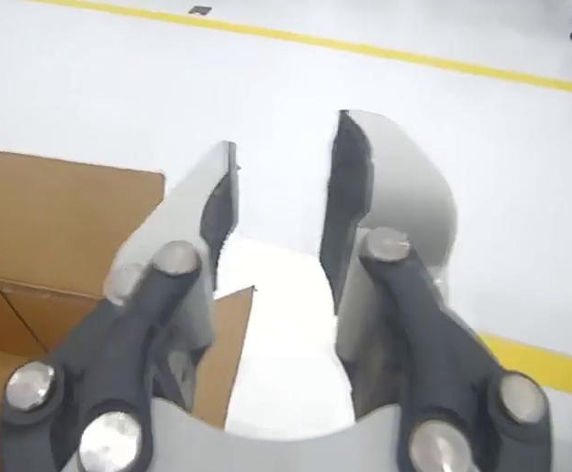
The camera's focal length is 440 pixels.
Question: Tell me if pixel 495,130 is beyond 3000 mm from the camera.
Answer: no

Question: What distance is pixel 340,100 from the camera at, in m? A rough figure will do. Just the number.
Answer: 1.86

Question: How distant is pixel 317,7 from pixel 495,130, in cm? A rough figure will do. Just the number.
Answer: 133

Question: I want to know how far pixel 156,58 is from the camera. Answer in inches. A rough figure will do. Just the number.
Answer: 79

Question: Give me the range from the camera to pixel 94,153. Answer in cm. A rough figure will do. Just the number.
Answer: 160

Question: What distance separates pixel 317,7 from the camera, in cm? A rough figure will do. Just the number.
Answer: 244

